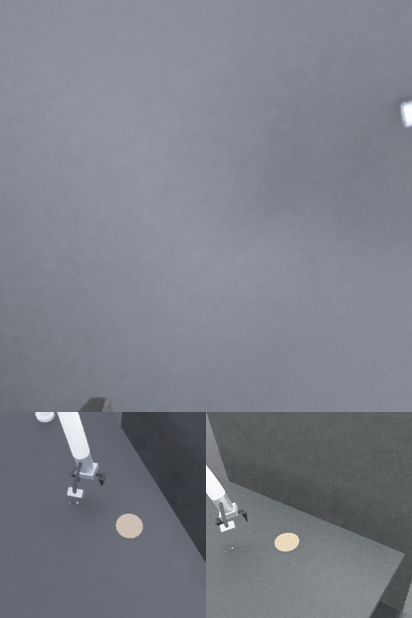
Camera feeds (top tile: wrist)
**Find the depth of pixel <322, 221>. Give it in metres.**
0.17 metres

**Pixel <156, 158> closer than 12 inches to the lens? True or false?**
true

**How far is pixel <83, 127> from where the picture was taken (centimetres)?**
17 centimetres

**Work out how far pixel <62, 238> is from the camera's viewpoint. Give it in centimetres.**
20 centimetres

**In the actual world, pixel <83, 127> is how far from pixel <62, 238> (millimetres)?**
56 millimetres

